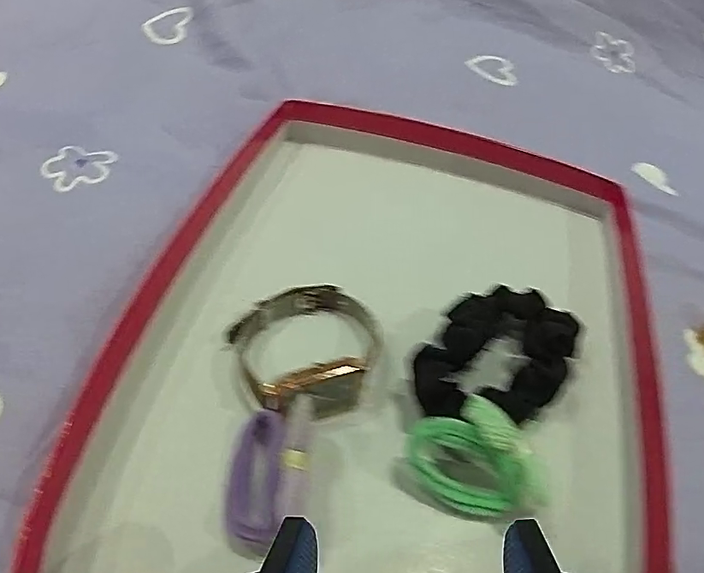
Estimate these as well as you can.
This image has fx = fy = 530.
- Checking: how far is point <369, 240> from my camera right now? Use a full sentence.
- The z-distance from the camera to point <369, 240> is 10.5 in.
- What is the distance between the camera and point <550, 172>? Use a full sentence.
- Point <550, 172> lies at roughly 11.9 in from the camera.
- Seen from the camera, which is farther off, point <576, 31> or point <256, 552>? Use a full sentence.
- Between point <576, 31> and point <256, 552>, the one lying at greater depth is point <576, 31>.
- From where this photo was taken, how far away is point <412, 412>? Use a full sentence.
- From the viewpoint of this photo, point <412, 412> is 8.0 in away.
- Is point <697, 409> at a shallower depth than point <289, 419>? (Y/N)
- N
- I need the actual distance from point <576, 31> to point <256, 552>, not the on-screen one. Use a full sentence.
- As the crow flies, point <576, 31> to point <256, 552> is 18.3 in.
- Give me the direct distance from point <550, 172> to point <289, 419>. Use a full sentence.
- Point <550, 172> and point <289, 419> are 8.7 in apart.
